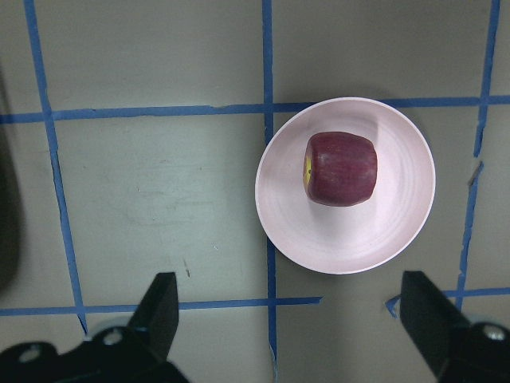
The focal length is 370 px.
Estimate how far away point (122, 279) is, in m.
0.453
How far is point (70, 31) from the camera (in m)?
0.379
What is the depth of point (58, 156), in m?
0.412
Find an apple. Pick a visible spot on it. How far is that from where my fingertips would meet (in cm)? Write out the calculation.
Where the fingertips would meet: pixel (288, 280), depth ≈ 15.9 cm
Apple: pixel (340, 159), depth ≈ 34.5 cm
Forward = object depth − fingertip depth = 34.5 − 15.9 = 18.6 cm
Right of the fingertips ≈ 6.2 cm
Down from the fingertips ≈ -6.7 cm
Total distance = √(forward² + right² + down²) = √(18.6² + 6.2² + (-6.7)²) = 20.7 cm
